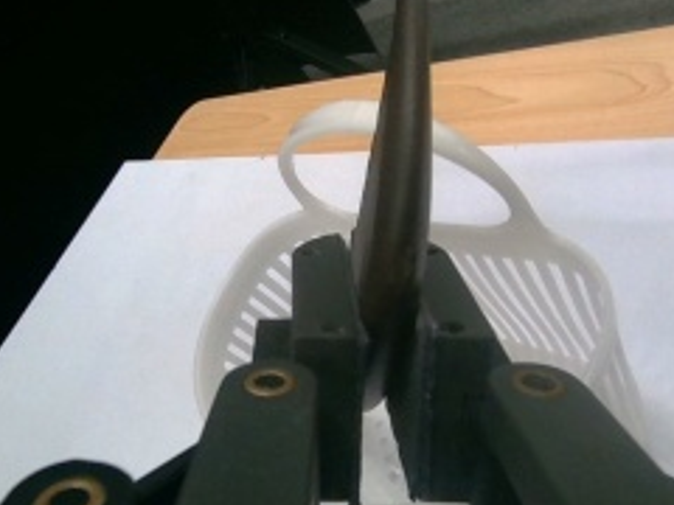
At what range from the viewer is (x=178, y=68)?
4.477ft

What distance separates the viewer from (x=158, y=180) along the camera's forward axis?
52.5 centimetres

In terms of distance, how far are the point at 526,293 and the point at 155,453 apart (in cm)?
23.7

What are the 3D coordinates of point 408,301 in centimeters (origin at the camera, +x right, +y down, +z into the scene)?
(1.0, 0.7, 8.6)

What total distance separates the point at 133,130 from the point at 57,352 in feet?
3.07

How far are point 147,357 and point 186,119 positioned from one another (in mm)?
304

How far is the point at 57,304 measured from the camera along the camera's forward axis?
496mm

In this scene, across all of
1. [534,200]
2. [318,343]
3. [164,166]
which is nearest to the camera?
[318,343]

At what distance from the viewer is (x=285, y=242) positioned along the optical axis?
0.24m

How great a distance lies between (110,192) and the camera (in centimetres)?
56.5

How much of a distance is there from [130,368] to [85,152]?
0.95 metres

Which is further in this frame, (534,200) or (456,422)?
(534,200)

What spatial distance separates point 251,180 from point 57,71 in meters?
0.91

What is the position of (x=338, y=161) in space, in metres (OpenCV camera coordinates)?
(0.000, -0.061, 0.408)

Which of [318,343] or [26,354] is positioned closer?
[318,343]

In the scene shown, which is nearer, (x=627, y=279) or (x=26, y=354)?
(x=627, y=279)

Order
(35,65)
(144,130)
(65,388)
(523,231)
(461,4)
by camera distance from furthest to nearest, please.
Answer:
(461,4), (144,130), (35,65), (65,388), (523,231)

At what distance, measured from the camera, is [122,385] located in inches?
15.32

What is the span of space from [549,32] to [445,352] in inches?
52.83

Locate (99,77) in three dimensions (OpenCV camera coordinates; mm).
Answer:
(-486, -359, 1226)

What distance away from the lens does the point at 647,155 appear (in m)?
0.28

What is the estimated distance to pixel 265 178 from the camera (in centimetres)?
44.1

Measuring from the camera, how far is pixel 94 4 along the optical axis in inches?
47.20
